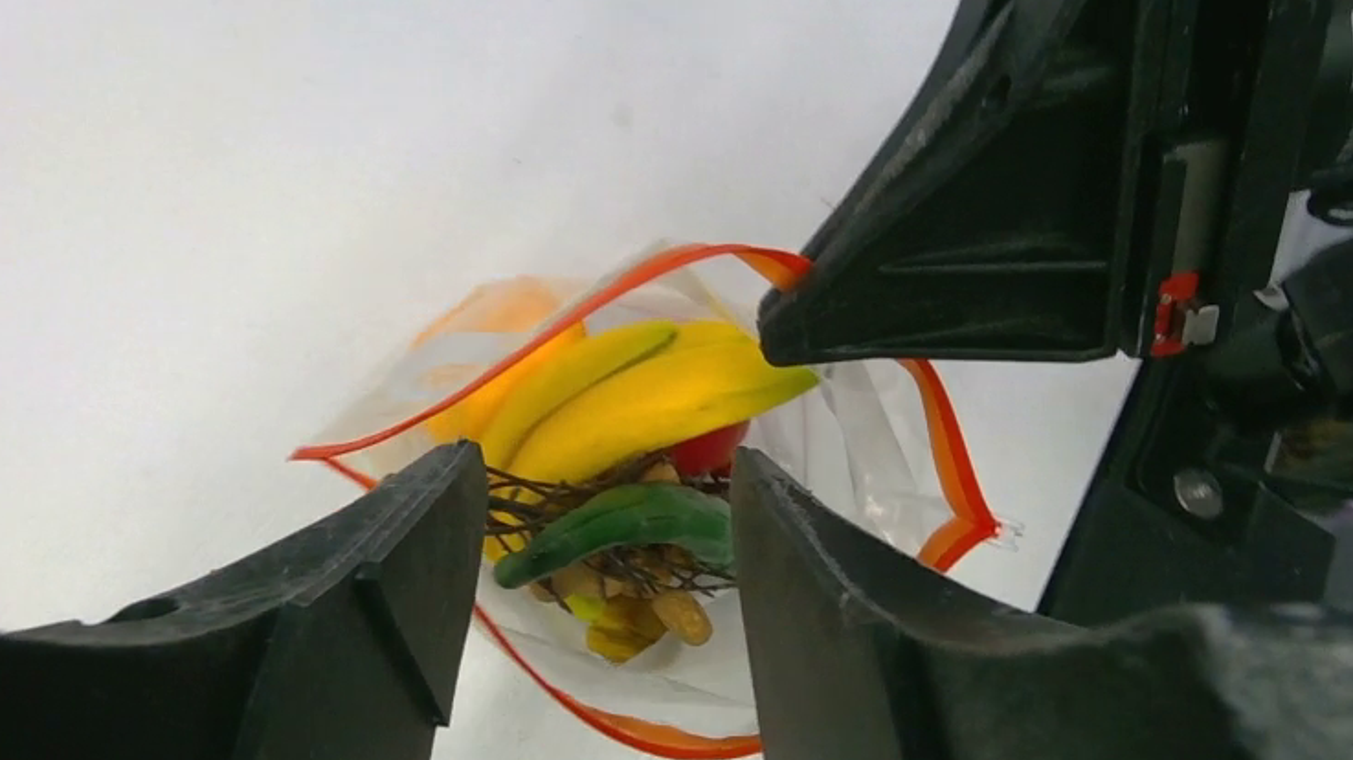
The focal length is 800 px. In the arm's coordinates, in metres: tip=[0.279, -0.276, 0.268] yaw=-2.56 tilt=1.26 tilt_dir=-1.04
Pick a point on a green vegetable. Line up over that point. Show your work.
Green vegetable: at (637, 513)
Going straight down, the gripper lands at: (562, 556)
Gap right in the image ≈ 0.025 m
Gap up in the image ≈ 0.014 m
Image right, in the arm's axes = (cos(yaw), sin(yaw)) = (cos(-2.56), sin(-2.56)) = (-0.836, -0.549)
Image up, in the arm's axes = (-sin(yaw), cos(yaw)) = (0.549, -0.836)
Move = gap right × image right + gap up × image up = 0.025 × (-0.836, -0.549) + 0.014 × (0.549, -0.836) = (-0.013, -0.025) m
Goal = tip + move = (0.279, -0.276) + (-0.013, -0.025) = (0.266, -0.301) m
Distance to move = √((-0.013)² + (-0.025)²) = 0.028 m
Lined up to begin with (within 0.02 m)? 0.028 ≥ 0.02, so no
